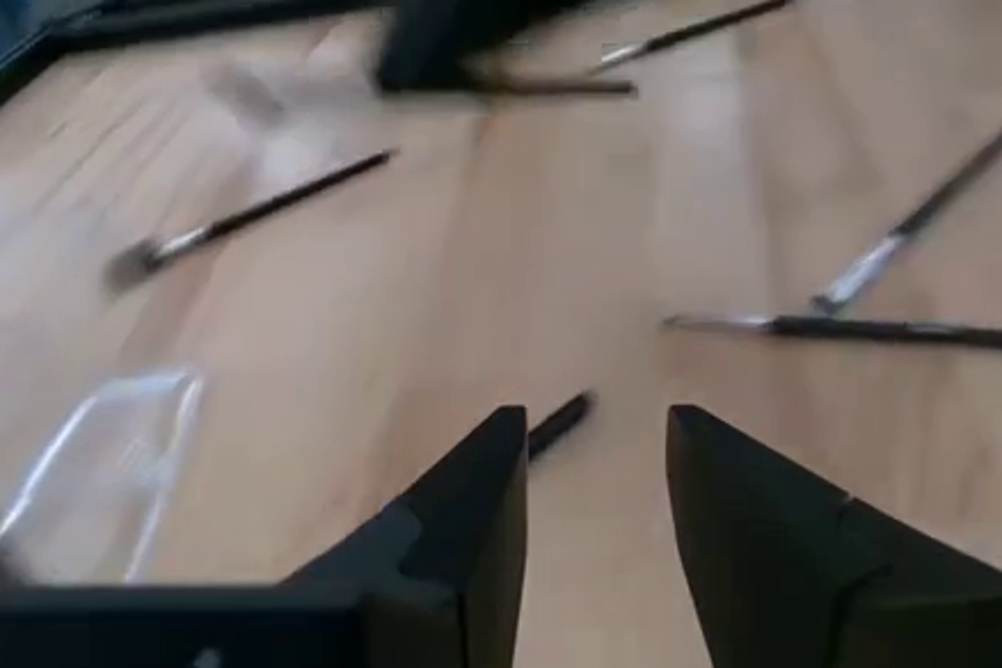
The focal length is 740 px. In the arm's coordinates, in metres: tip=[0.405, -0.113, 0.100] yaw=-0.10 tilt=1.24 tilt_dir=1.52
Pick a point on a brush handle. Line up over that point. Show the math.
Brush handle: pixel (790, 323)
Spot straight below the gripper: below the picture
Gap right in the picture ≈ 0.065 m
Gap up in the picture ≈ 0.122 m
Picture right, in the arm's axes = (cos(yaw), sin(yaw)) = (cos(-0.10), sin(-0.10)) = (0.995, -0.100)
Picture up, in the arm's axes = (-sin(yaw), cos(yaw)) = (0.100, 0.995)
Move = gap right * picture right + gap up * picture up = 0.065 * (0.995, -0.100) + 0.122 * (0.100, 0.995) = (0.077, 0.115) m
Goal = tip + move = (0.405, -0.113) + (0.077, 0.115) = (0.482, 0.002) m
Distance to move = sqrt(0.077^2 + 0.115^2) = 0.138 m
Lined up before moving (within 0.02 m)? 0.138 >= 0.02, so no
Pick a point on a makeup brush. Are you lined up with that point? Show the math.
Makeup brush: pixel (145, 255)
Spot straight below the gripper: below the picture
Gap right in the picture ≈ -0.218 m
Gap up in the picture ≈ 0.227 m
Picture right, in the arm's axes = (cos(yaw), sin(yaw)) = (cos(-0.10), sin(-0.10)) = (0.995, -0.100)
Picture up, in the arm's axes = (-sin(yaw), cos(yaw)) = (0.100, 0.995)
Move = gap right * picture right + gap up * picture up = -0.218 * (0.995, -0.100) + 0.227 * (0.100, 0.995) = (-0.194, 0.248) m
Goal = tip + move = (0.405, -0.113) + (-0.194, 0.248) = (0.211, 0.135) m
Distance to move = sqrt((-0.194)^2 + 0.248^2) = 0.315 m
Lined up (within 0.02 m)? 0.315 >= 0.02, so no
